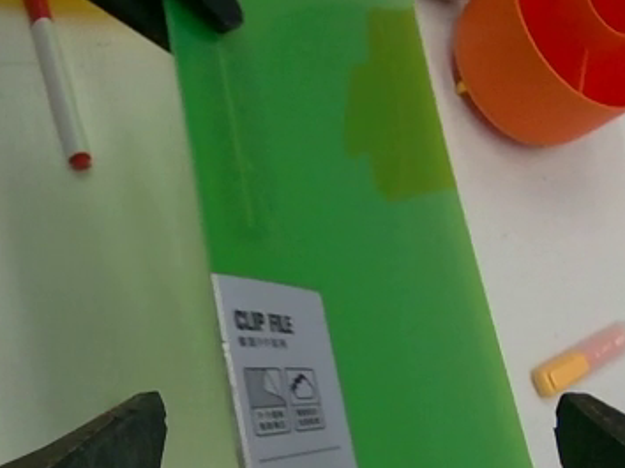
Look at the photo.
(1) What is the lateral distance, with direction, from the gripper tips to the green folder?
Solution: left 0.6 inches
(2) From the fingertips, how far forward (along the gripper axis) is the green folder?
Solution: 5.2 inches
